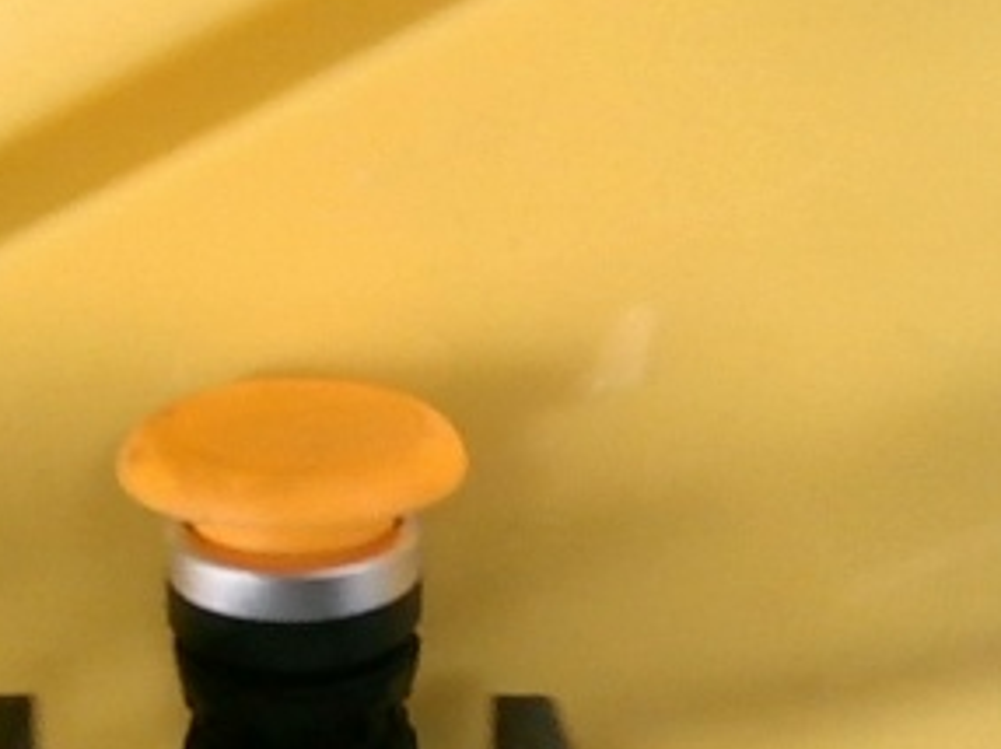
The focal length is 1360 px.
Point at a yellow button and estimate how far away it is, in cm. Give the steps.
Position in the image: (292, 474)
Opposite edges: (120, 474), (463, 474)
Apparent size = 463 - 120 = 343 px
Actual size ≈ 3.6 cm
Depth = focal length · actual size / apparent size = 1360 · 3.6 / 343 = 14.3 cm
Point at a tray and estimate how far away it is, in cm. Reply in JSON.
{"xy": [838, 71], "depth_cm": 16.1}
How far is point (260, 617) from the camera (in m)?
0.142
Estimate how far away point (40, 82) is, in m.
0.138
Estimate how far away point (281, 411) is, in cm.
15.3
